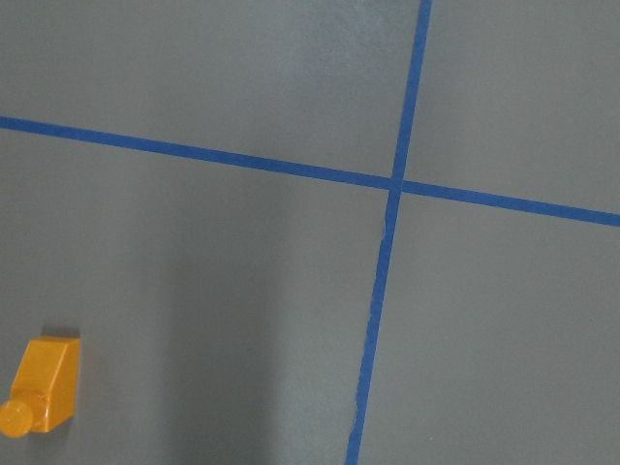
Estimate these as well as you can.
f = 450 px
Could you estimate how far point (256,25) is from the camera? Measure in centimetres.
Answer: 37.6 cm.
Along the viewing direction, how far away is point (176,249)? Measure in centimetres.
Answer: 37.1 cm.
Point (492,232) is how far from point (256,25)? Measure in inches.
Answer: 10.3 in.
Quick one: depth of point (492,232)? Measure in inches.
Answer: 14.5 in.
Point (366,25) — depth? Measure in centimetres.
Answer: 37.4 cm.
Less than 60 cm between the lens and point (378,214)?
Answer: Yes.
